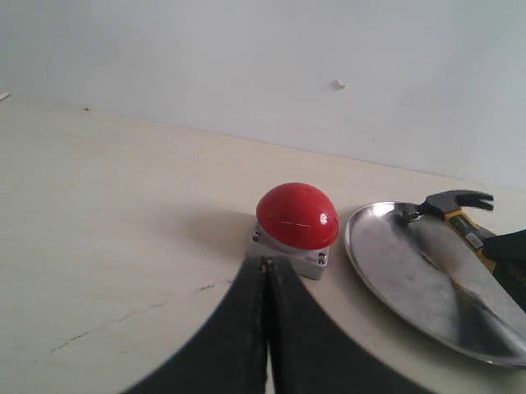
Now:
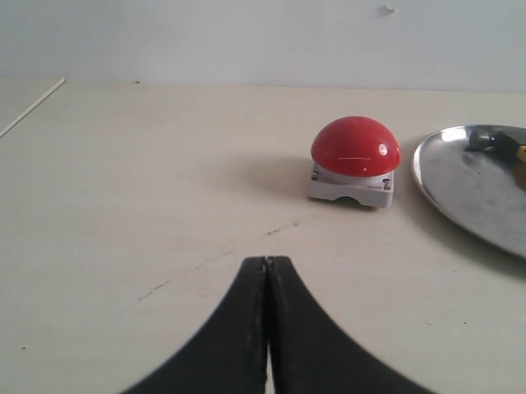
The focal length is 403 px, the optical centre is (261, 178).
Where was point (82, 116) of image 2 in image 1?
[19, 135]
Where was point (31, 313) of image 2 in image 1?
out of view
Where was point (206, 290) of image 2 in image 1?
[128, 345]
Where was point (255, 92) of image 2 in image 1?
[205, 138]
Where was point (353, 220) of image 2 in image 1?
hidden
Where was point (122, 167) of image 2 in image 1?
[55, 198]
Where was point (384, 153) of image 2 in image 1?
[324, 222]
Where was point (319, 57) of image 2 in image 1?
[271, 115]
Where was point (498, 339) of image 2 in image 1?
out of view
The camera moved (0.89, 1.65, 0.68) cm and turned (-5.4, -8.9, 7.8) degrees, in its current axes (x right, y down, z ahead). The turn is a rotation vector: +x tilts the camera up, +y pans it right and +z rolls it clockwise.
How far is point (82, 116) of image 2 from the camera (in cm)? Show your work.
In image 1: (19, 135)
Lens distortion: small
With the camera's turn undone = (19, 135) rotated by (5.4, 8.9, -7.8) degrees = (90, 128)
Parallax in y = 128 - 116 = 12 px
Pixels from centre = 128 - 178 = -50 px
Depth = (focal length * move down - pixels from centre * move ahead) / parallax = (403 * 1.65 - (-50) * 0.68) / 12 = (664.95 - (-34)) / 12 = 698.95 / 12 = 58.2 cm
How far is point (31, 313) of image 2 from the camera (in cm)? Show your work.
In image 1: out of view, so can't triangulate
Estimated depth ~ 30.6 cm
